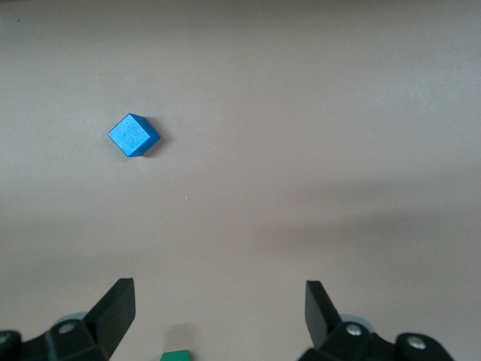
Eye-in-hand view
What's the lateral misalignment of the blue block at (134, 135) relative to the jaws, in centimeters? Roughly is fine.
left 15

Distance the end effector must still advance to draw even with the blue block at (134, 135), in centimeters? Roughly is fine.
29

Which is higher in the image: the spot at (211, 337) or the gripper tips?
the gripper tips

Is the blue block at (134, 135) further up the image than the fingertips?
yes

